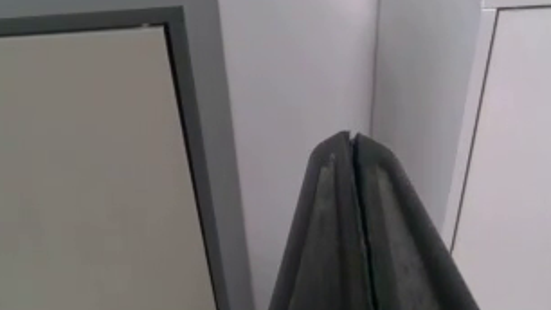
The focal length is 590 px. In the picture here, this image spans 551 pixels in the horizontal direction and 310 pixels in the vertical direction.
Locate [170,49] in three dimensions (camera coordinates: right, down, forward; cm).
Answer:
(-6.2, -6.2, 35.3)

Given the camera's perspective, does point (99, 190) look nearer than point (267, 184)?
Yes

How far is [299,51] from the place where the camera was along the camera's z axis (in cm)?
65.4

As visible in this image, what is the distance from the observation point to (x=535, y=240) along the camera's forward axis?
455 millimetres

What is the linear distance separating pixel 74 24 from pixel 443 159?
0.265m

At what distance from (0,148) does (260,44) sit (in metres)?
0.331

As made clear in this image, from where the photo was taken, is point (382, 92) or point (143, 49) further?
point (382, 92)

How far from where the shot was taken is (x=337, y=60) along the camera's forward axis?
0.663 meters

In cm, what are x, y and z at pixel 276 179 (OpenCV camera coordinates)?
(0.3, 3.3, 76.4)

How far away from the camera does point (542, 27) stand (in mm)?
346

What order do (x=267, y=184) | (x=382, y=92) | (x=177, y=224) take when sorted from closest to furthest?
(x=177, y=224) < (x=382, y=92) < (x=267, y=184)

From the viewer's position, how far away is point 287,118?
2.325 feet

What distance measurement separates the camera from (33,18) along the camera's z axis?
0.334m

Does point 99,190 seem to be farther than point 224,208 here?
No

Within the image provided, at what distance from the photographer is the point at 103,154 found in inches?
15.40

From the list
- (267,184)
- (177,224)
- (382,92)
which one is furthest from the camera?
(267,184)

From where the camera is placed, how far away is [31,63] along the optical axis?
34.9cm

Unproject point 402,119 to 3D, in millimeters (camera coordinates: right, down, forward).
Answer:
(120, -32, 545)

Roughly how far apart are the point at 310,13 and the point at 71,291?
0.364 meters

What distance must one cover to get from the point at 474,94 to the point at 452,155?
54mm

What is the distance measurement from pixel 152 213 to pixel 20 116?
111mm

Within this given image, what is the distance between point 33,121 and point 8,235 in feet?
0.346

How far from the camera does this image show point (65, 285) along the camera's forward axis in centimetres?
46.6
